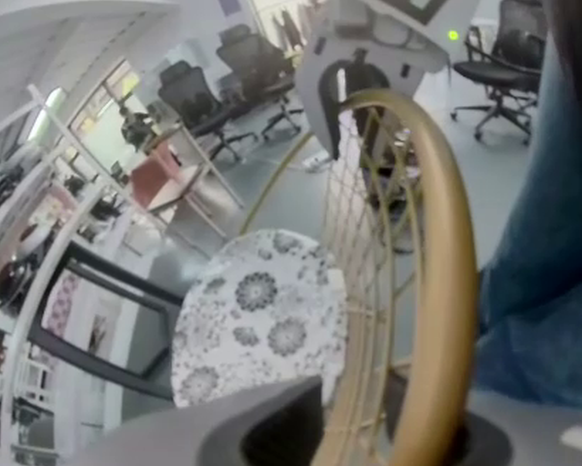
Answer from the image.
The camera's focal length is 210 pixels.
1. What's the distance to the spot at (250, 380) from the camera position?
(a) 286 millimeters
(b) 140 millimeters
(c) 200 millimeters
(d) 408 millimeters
a
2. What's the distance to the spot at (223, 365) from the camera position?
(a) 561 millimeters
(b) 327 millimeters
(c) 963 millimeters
b
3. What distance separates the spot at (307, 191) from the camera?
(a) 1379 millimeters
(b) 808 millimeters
a
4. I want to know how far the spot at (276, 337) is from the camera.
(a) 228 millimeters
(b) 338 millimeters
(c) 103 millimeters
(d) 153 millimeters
b
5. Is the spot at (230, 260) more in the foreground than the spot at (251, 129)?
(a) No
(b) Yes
b
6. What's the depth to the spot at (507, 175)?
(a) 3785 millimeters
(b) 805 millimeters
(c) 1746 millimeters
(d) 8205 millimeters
b
